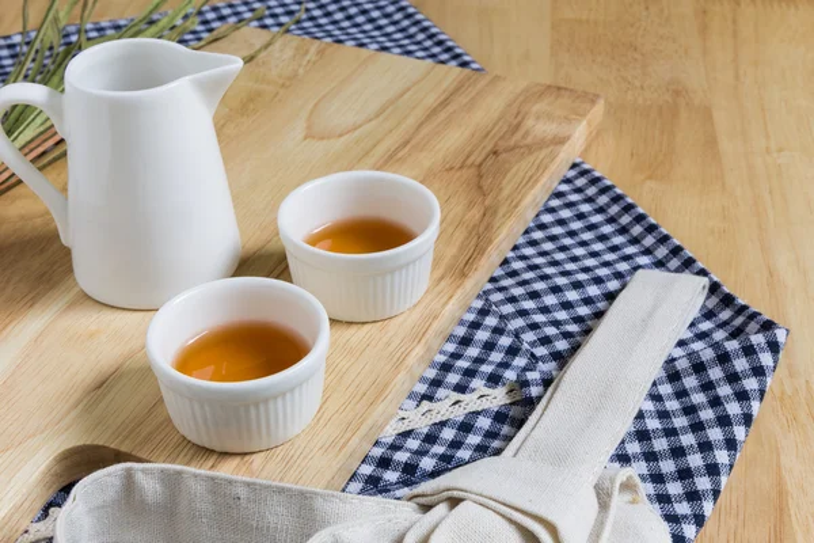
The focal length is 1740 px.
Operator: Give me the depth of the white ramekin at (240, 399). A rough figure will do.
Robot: About 0.60 m.
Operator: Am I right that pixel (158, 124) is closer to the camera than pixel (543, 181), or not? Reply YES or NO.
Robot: YES.
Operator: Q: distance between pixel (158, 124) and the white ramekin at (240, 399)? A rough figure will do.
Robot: 0.11 m or so.
